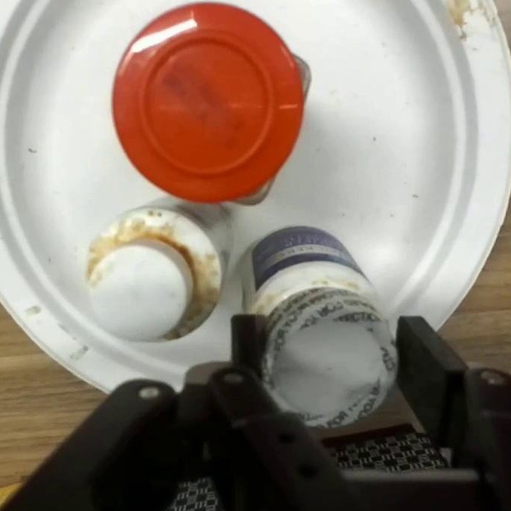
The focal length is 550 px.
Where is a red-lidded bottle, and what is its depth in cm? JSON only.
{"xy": [208, 105], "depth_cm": 12.0}
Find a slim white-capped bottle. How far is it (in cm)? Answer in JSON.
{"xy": [155, 274], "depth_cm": 14.3}
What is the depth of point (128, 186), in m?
0.234
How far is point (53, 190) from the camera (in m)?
0.235
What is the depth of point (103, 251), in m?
0.161
